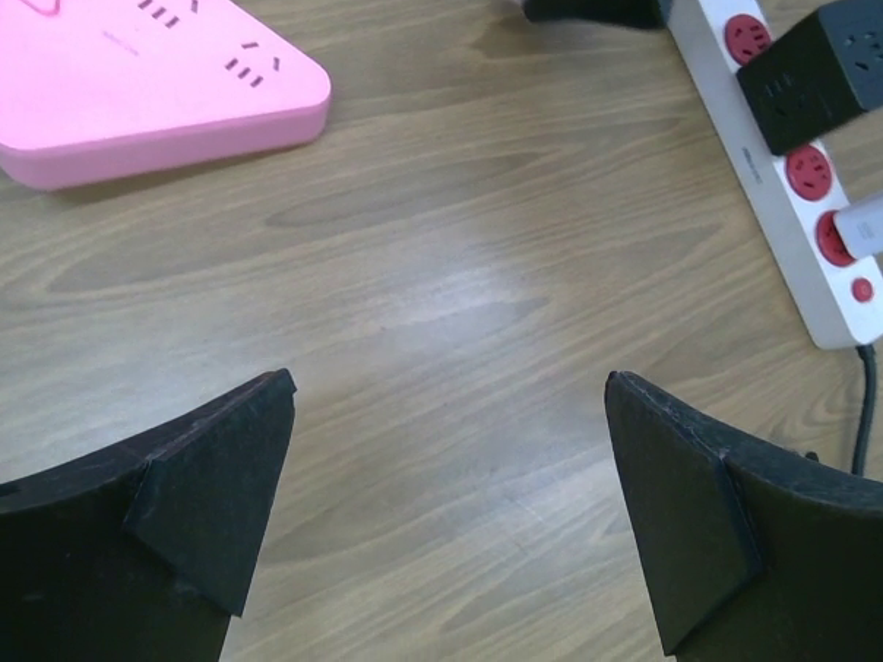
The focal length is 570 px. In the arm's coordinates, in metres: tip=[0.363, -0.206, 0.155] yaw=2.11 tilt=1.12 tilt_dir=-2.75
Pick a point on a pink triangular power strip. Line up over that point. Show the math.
Pink triangular power strip: pixel (135, 70)
Going straight down, the gripper lands at: (377, 409)
Error right in the picture ≈ -0.109 m
Error up in the picture ≈ 0.133 m
Picture right, in the arm's axes = (cos(yaw), sin(yaw)) = (cos(2.11), sin(2.11)) = (-0.513, 0.858)
Picture up, in the arm's axes = (-sin(yaw), cos(yaw)) = (-0.858, -0.513)
Move = error right × picture right + error up × picture up = -0.109 × (-0.513, 0.858) + 0.133 × (-0.858, -0.513) = (-0.058, -0.162) m
New position = tip + move = (0.363, -0.206) + (-0.058, -0.162) = (0.305, -0.368) m
Length of the move = √((-0.058)² + (-0.162)²) = 0.172 m
Lined up before moving (within 0.02 m)? 0.172 ≥ 0.02, so no
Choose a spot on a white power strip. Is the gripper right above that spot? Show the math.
White power strip: pixel (845, 303)
Going straight down, the gripper lands at: (377, 409)
Error right in the picture ≈ 0.278 m
Error up in the picture ≈ 0.064 m
Picture right, in the arm's axes = (cos(yaw), sin(yaw)) = (cos(2.11), sin(2.11)) = (-0.513, 0.858)
Picture up, in the arm's axes = (-sin(yaw), cos(yaw)) = (-0.858, -0.513)
Move = error right × picture right + error up × picture up = 0.278 × (-0.513, 0.858) + 0.064 × (-0.858, -0.513) = (-0.198, 0.206) m
New position = tip + move = (0.363, -0.206) + (-0.198, 0.206) = (0.165, 0.000) m
Length of the move = √((-0.198)² + 0.206²) = 0.286 m
Lined up (within 0.02 m)? 0.286 ≥ 0.02, so no
